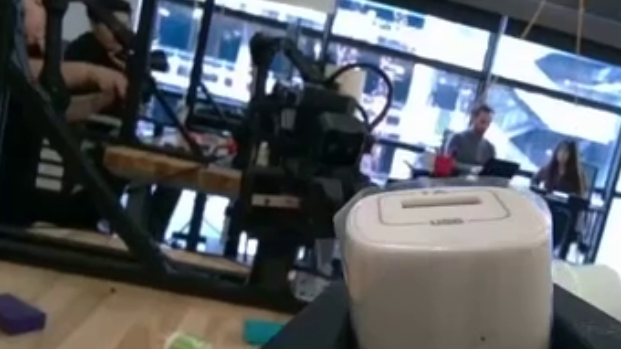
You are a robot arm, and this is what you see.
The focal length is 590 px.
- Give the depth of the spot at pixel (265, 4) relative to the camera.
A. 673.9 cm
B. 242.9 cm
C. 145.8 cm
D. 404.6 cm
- D
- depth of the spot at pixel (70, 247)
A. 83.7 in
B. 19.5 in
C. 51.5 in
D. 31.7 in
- D
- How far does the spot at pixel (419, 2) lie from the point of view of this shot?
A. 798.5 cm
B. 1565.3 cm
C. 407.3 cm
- C
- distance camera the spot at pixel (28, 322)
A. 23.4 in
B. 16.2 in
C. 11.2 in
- A
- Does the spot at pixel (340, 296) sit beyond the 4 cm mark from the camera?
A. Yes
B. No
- A
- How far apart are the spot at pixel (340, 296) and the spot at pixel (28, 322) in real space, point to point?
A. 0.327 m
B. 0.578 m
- B
